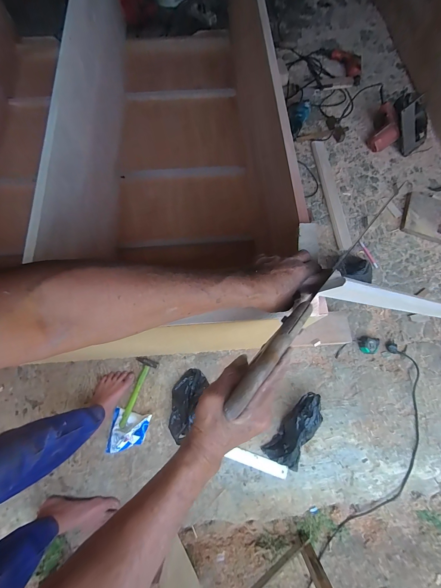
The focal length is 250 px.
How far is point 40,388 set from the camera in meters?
0.953

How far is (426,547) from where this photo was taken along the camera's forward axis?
0.879 meters

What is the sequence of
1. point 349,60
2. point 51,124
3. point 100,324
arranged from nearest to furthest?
point 100,324 < point 51,124 < point 349,60

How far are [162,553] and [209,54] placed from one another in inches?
77.13

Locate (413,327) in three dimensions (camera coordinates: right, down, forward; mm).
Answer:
(784, 135, 1033)

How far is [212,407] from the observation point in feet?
0.919

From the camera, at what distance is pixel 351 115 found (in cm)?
138.1

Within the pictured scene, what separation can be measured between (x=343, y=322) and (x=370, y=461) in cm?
47.8

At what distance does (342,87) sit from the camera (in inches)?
56.10

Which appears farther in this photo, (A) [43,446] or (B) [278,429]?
(B) [278,429]

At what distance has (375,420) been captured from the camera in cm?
91.5

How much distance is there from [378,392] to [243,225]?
32.37 inches

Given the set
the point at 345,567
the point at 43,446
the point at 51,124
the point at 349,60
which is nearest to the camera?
the point at 43,446

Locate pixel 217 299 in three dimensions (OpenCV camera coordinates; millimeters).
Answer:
(-4, 6, 295)

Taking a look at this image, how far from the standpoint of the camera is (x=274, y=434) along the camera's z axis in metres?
0.901

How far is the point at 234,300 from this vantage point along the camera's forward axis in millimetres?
311

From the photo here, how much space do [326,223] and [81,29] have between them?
1.196m

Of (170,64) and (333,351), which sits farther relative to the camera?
(170,64)

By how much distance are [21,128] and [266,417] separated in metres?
1.671

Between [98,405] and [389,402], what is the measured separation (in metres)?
1.045

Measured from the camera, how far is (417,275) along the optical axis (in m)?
1.106

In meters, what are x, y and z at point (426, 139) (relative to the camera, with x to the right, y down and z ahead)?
(1.063, -0.797, 1.309)

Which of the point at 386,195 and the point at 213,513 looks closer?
the point at 213,513
